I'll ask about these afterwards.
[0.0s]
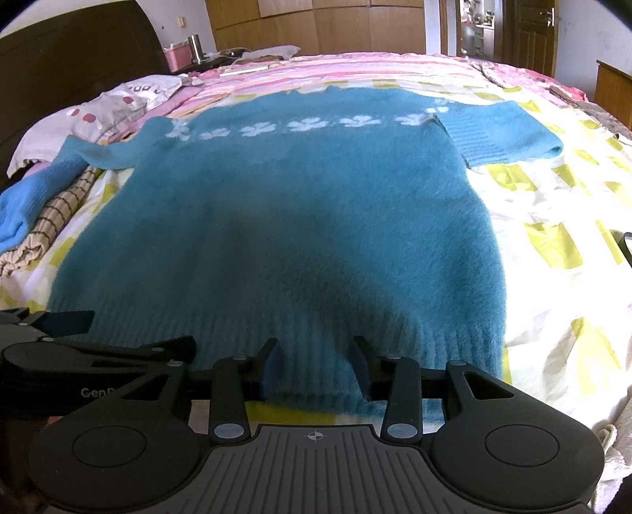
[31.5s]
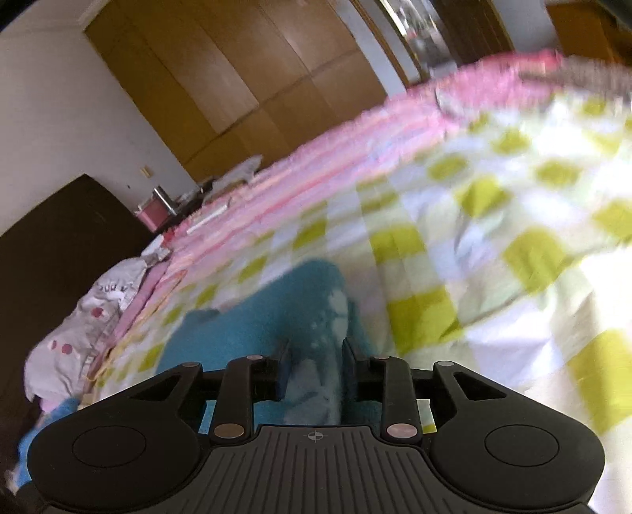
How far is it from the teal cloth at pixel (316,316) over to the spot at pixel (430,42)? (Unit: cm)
533.5

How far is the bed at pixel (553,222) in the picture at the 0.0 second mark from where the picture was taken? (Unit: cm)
20.8

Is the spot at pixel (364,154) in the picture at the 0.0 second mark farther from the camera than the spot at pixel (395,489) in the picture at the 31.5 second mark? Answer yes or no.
yes

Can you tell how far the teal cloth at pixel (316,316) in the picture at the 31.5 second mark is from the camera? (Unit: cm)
18.6

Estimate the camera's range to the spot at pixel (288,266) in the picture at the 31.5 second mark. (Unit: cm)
39.4

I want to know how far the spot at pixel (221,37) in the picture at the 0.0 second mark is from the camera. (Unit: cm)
168.9

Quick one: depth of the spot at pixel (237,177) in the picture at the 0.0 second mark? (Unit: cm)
28.3

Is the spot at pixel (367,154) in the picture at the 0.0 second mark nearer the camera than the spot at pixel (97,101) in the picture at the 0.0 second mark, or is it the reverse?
spot at pixel (367,154) in the picture at the 0.0 second mark

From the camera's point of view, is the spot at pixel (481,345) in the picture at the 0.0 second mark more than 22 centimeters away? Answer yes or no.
no

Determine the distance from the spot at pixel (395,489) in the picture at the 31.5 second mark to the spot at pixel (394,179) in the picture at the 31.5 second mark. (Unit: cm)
44.3

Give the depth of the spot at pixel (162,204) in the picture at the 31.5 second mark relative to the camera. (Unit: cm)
146.5

